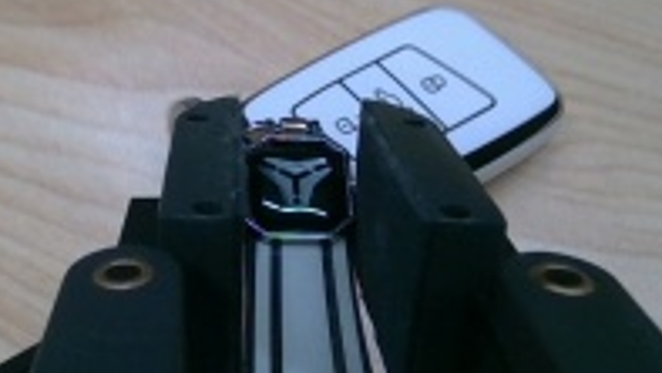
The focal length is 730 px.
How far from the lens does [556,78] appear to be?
0.595 ft

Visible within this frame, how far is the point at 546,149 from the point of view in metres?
0.172

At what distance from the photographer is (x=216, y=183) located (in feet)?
0.276

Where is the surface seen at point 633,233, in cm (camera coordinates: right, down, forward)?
(6.3, 1.0, 16.3)

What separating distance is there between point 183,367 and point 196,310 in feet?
0.054

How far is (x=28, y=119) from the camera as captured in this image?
167 millimetres

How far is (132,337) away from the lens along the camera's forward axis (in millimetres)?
62

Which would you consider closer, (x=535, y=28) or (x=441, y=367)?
(x=441, y=367)

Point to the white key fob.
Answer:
[411,95]

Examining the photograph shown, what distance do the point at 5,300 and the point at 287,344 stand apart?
0.291 ft

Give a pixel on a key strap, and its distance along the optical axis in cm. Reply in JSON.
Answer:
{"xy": [297, 193], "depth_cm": 10.9}

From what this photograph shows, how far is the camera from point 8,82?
17.2cm

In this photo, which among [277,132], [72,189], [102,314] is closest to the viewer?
[102,314]

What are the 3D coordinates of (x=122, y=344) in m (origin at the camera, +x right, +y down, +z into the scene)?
(-0.018, 0.013, 0.061)

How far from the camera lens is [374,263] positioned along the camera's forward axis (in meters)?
0.093

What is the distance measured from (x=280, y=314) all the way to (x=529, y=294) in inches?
1.17

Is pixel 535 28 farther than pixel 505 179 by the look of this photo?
Yes

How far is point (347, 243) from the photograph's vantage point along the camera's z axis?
104mm

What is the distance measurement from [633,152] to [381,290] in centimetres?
10.4
